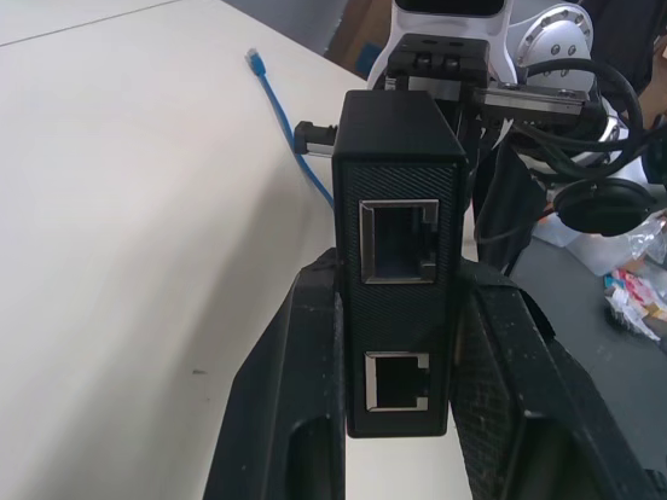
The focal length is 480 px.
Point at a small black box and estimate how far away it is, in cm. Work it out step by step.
Location: (399, 158)
Endpoints: (338, 263), (457, 263)
Size in the image = 457 - 338 = 119 px
Physical size ≈ 2.0 cm
Distance = focal length × physical size / size in the image = 480 × 2.0 / 119 = 8.1 cm
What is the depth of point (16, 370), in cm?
17.9
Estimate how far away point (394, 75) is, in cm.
17.0
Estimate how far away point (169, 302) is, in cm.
23.4
